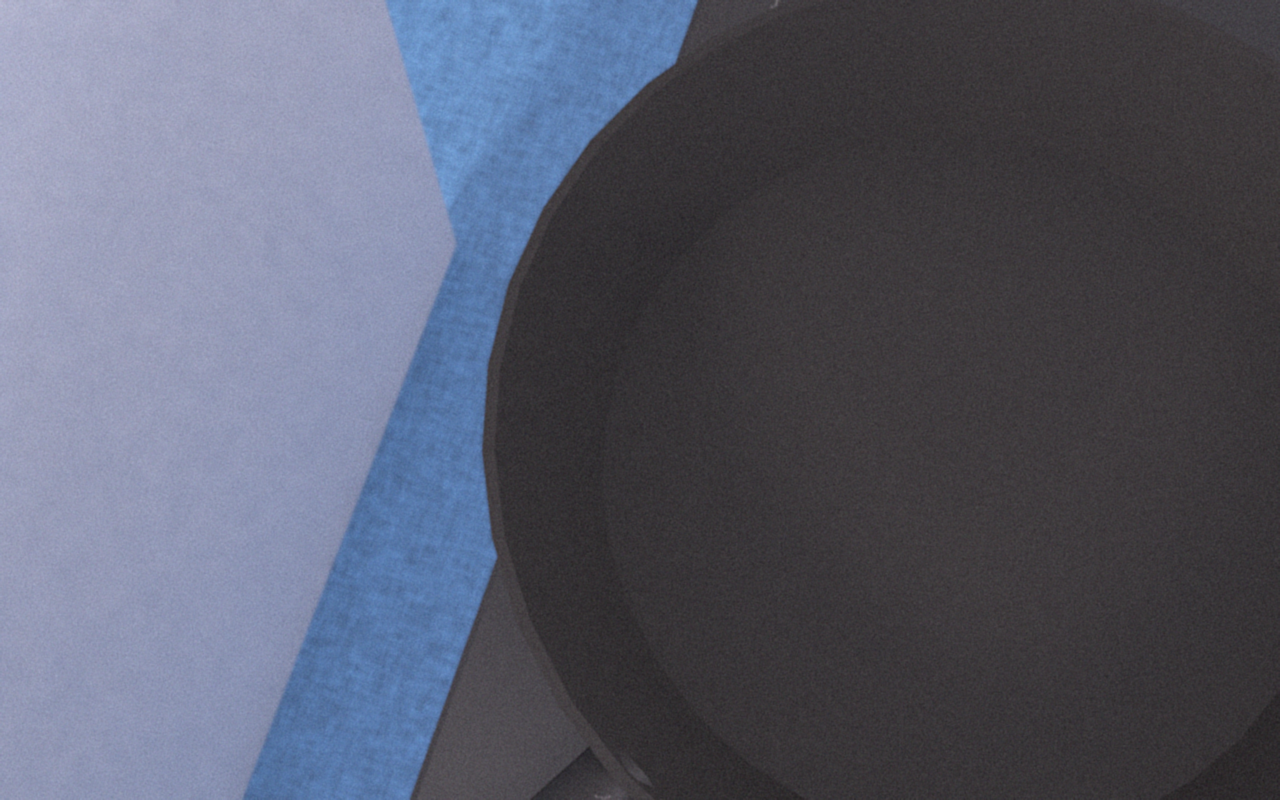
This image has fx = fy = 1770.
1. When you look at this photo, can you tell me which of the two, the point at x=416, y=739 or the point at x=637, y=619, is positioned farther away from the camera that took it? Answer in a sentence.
The point at x=416, y=739, it's more distant.
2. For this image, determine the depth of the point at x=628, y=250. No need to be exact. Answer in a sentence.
Its depth is about 45 centimetres.
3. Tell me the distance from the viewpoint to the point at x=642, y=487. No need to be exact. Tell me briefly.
Somewhere near 45 centimetres.
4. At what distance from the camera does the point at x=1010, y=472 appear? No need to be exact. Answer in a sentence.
The point at x=1010, y=472 sits about 45 centimetres away.
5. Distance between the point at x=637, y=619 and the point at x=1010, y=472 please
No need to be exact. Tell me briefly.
10 centimetres
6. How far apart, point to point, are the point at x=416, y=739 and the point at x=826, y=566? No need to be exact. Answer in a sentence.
My estimate is 81 centimetres.
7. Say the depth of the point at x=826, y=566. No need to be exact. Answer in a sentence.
It's roughly 45 centimetres from the lens.
